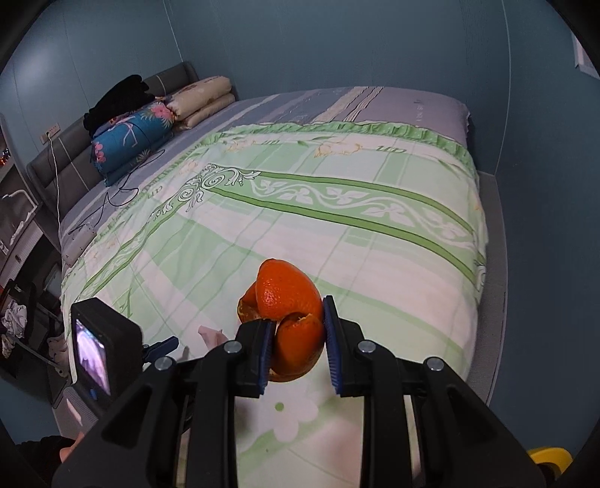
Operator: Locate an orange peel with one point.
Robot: column 289, row 300
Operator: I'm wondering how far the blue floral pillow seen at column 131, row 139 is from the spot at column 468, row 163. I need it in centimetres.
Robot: It comes to 166.3 cm.
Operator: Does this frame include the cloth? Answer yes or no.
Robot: Yes
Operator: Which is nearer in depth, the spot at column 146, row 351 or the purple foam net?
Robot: I can't see the purple foam net here.
